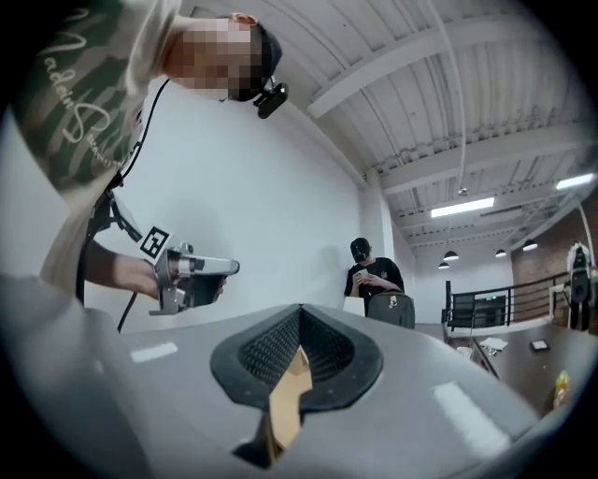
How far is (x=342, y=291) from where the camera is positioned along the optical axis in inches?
50.19

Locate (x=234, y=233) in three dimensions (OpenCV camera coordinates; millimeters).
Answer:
(-338, -20, 672)

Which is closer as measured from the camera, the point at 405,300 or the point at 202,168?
the point at 202,168

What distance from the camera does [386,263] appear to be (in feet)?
3.837

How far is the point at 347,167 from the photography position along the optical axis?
1.668 metres

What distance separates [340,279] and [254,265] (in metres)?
0.865

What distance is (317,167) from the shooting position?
1.290m

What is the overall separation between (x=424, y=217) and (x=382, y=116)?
9.860 ft

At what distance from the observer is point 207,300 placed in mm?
241

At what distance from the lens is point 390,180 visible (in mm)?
1981

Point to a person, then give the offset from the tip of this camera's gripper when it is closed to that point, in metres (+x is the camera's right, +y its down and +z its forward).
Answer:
(374, 276), offset (0.585, 0.256, 0.915)

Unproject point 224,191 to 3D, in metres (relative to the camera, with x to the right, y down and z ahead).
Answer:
(-0.397, -0.240, 0.664)

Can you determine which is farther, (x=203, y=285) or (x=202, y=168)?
(x=202, y=168)

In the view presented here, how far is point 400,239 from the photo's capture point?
3881mm

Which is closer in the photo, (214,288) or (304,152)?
(214,288)

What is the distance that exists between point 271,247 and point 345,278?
2.886ft

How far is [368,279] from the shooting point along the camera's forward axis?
1.009 metres

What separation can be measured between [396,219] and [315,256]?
3.711 meters
